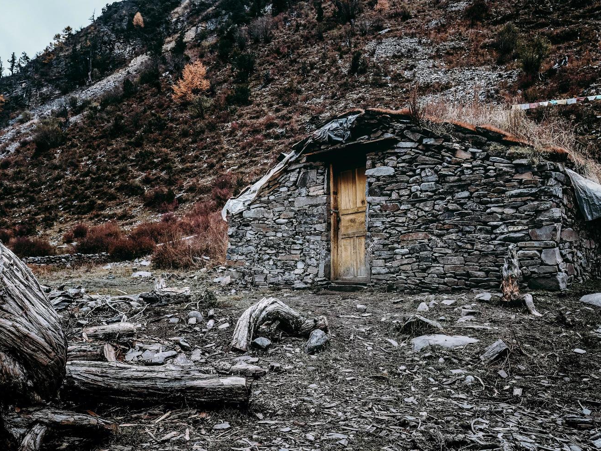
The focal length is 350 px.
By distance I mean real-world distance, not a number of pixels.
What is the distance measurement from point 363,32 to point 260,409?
960 inches

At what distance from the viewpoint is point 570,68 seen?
47.2 feet

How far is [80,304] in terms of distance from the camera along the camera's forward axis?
5497mm

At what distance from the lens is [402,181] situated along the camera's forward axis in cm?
653

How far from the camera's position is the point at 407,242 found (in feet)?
21.1

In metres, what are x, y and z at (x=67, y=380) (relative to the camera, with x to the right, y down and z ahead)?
(-1.60, 1.07, 2.40)

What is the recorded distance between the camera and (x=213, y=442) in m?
2.24

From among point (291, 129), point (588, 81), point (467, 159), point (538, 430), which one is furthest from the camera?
point (291, 129)

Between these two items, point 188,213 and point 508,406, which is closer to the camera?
point 508,406

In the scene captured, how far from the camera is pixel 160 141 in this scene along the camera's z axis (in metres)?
21.5

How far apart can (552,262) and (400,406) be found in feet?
13.5

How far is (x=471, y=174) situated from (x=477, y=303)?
222cm

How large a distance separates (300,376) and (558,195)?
492 centimetres

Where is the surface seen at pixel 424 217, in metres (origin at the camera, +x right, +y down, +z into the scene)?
(2.24, -0.14, 6.31)

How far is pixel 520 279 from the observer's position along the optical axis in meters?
5.48

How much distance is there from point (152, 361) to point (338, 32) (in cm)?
2439

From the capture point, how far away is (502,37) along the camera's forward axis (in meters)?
17.5

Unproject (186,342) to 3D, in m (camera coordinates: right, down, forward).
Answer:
(-1.32, 1.35, 4.02)

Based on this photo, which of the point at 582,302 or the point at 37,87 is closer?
the point at 582,302

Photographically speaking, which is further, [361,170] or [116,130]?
[116,130]

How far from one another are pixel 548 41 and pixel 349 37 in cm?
1088

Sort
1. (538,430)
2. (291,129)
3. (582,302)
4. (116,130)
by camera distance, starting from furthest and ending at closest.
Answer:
(116,130) → (291,129) → (582,302) → (538,430)

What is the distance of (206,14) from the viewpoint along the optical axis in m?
31.8
